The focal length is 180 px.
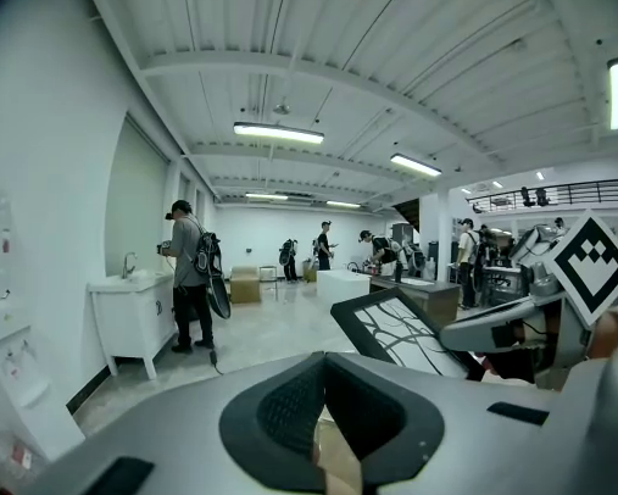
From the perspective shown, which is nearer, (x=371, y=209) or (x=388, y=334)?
(x=388, y=334)

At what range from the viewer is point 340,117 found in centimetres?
235.2

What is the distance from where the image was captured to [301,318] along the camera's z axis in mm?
2732

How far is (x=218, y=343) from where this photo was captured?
1853 millimetres

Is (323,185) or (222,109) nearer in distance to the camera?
(222,109)

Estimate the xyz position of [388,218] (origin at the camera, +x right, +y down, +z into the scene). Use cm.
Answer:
(246.8, -93.3, 547.0)

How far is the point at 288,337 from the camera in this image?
2.084 meters

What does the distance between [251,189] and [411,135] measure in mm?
3847

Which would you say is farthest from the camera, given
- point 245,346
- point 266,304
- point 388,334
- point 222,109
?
point 266,304

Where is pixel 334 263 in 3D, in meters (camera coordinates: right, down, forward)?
(0.772, 0.493, 5.494)

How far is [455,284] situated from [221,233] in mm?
5246

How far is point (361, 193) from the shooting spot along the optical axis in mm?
5154

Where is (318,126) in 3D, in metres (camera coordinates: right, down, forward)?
(0.125, -1.862, 2.586)

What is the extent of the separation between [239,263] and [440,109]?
5.352 m

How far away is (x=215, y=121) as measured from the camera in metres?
2.329

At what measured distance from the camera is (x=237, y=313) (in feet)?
9.355

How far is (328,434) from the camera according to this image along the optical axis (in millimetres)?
451

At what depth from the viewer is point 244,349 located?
5.767ft

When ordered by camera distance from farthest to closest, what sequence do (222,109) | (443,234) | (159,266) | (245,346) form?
(443,234) > (159,266) > (222,109) > (245,346)

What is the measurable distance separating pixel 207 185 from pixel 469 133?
18.460 ft

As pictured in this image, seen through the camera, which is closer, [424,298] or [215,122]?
[424,298]

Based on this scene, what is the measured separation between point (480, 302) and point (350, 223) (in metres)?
4.064

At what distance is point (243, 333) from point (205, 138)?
3135 millimetres
